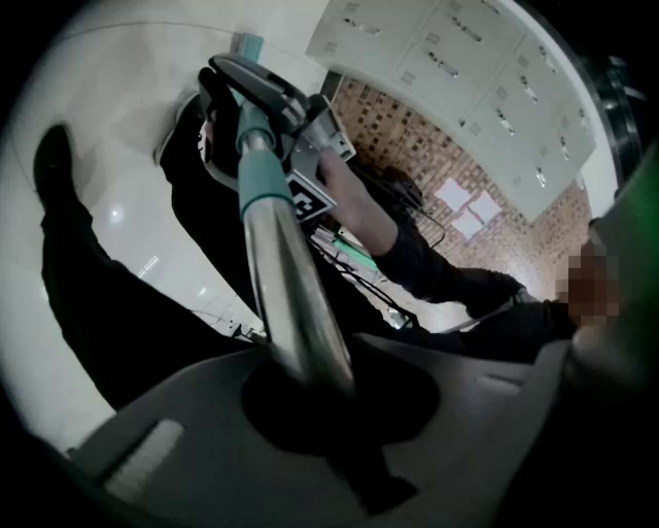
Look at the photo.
[request] Which has the lower depth value, the point at (404, 168) or the point at (439, 215)?
[reply] point at (404, 168)
[request] Camera distance of the point at (405, 202), in mm? Leave out the unit.
[reply] 982
[request] The point at (461, 210) or the point at (446, 163): which one is nearer the camera?
[reply] point at (446, 163)
